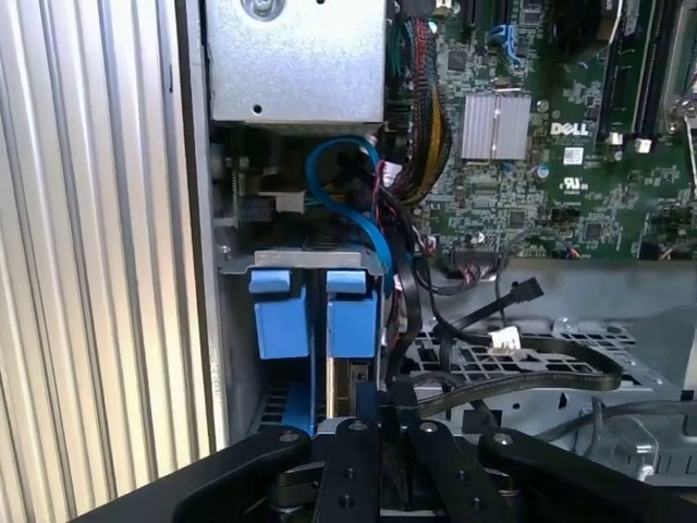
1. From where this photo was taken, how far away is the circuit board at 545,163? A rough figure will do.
30 cm
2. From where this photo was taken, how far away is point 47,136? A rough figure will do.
31 cm
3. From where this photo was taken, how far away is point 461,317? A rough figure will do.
34 cm
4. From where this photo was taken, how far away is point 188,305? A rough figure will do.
34 cm
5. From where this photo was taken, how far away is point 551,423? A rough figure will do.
26 cm
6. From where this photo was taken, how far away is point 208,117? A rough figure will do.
16 cm
